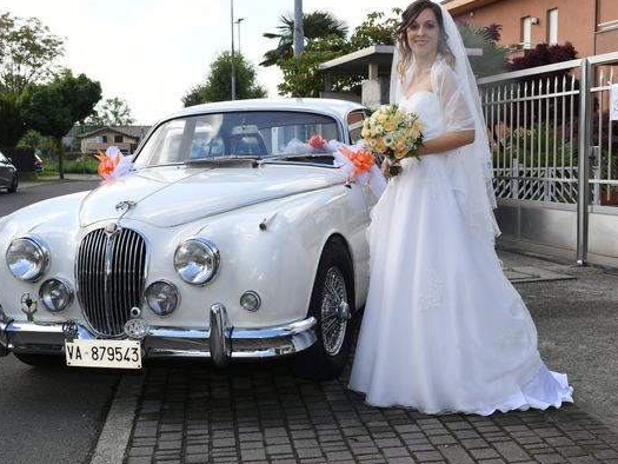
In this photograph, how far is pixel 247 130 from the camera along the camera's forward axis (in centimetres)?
596

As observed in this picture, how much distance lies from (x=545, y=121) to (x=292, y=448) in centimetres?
724

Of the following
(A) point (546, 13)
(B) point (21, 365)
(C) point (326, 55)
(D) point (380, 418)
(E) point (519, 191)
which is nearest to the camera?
(D) point (380, 418)

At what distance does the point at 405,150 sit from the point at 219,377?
1.84 meters

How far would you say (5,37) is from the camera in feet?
201

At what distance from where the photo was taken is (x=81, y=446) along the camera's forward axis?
4.00 meters

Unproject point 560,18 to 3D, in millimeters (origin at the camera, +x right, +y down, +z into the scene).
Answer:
(8636, -7324, 28424)

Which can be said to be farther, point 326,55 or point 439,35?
point 326,55

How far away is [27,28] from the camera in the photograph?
61.8 metres

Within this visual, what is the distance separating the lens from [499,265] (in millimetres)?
4665

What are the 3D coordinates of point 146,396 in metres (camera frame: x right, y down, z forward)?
(-0.94, 0.95, 4.79)

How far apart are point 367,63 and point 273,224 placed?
34.0 feet

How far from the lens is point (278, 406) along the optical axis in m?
4.53

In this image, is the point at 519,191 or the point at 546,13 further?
the point at 546,13

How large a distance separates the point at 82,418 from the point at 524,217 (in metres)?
7.35

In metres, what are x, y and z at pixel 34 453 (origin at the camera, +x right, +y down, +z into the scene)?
(-1.29, 1.05, 3.92)

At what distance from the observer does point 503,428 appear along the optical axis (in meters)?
4.09

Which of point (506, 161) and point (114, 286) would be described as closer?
point (114, 286)

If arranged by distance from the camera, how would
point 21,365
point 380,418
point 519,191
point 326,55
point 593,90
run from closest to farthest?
point 380,418
point 21,365
point 593,90
point 519,191
point 326,55

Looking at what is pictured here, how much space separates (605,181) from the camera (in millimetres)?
8910

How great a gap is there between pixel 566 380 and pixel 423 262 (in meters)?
1.06

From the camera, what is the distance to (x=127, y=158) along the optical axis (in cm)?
608

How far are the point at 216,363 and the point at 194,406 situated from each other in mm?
593
